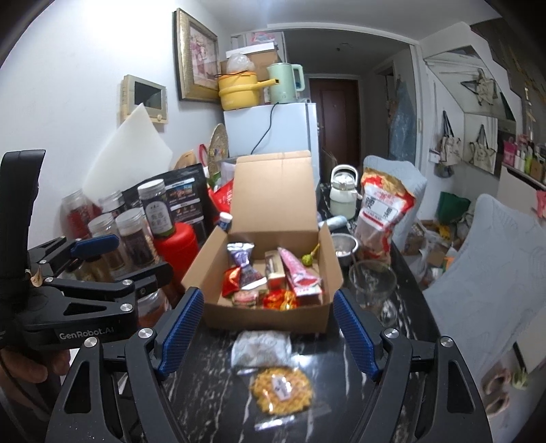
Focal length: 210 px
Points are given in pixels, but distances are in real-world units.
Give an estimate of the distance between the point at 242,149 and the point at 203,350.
Close to 1045mm.
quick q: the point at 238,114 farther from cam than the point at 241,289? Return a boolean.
true
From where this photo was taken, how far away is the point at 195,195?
The depth is 506mm.
